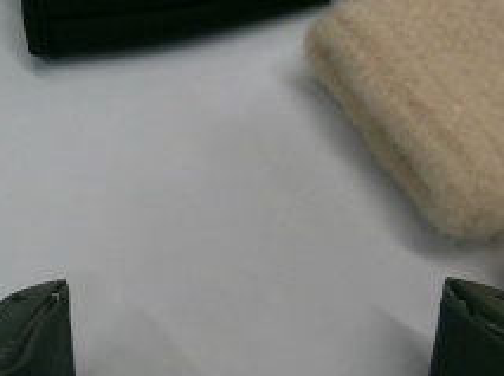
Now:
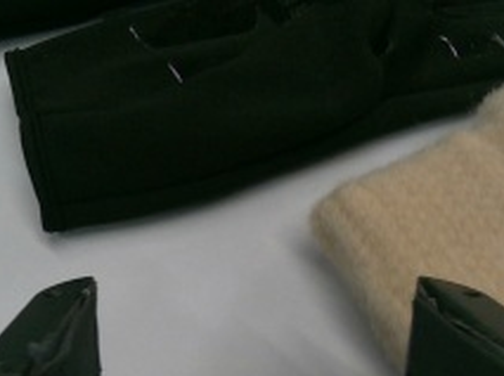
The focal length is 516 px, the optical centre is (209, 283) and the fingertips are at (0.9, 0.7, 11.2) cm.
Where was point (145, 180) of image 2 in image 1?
[140, 4]
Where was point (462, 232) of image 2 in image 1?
[457, 40]
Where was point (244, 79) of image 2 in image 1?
out of view
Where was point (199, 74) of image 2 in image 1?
out of view
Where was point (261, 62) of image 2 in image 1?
out of view
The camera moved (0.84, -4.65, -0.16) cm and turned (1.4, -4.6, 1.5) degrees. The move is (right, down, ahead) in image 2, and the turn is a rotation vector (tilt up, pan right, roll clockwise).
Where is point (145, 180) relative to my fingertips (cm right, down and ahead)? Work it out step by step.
Same point in image 1: (140, 4)
Lens distortion: small
Corrected for the turn = (140, 4) rotated by (-1.4, 4.6, -1.5) degrees = (175, 24)
Parallax in y = 24 − 180 = -156 px
Pixels from centre = 24 − 283 = -259 px
Depth = (focal length × move down − pixels from centre × move ahead) / parallax = (516 × (-4.65) − (-259) × (-0.16)) / (-156) = (-2399.4 − 41.44) / (-156) = -2440.84 / (-156) = 15.6 cm
Right of the camera = (x − centre x) × depth / focal length = (145 − 209) × 15.6 / 516 = -1.9 cm
Down from the camera = (y − centre y) × depth / focal length = (180 − 283) × 15.6 / 516 = -3.1 cm
From the fingertips = (right, down, depth) − fingertips = (-1.9, -3.1, 15.6) − (0.9, 0.7, 11.2) = (-2.8, -3.8, 4.4) cm
Between the fingers? no
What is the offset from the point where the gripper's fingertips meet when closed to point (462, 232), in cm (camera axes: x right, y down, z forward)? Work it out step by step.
Same point in image 1: (457, 40)
Lens distortion: small
Corrected for the turn = (457, 40) rotated by (-1.4, 4.6, -1.5) degrees = (500, 38)
Parallax in y = 38 − 232 = -194 px
Pixels from centre = 38 − 283 = -245 px
Depth = (focal length × move down − pixels from centre × move ahead) / parallax = (516 × (-4.65) − (-245) × (-0.16)) / (-194) = (-2399.4 − 39.2) / (-194) = -2438.6 / (-194) = 12.6 cm
Right of the camera = (x − centre x) × depth / focal length = (462 − 209) × 12.6 / 516 = 6.2 cm
Down from the camera = (y − centre y) × depth / focal length = (232 − 283) × 12.6 / 516 = -1.2 cm
From the fingertips = (right, down, depth) − fingertips = (6.2, -1.2, 12.6) − (0.9, 0.7, 11.2) = (5.3, -1.9, 1.4) cm
Between the fingers? no
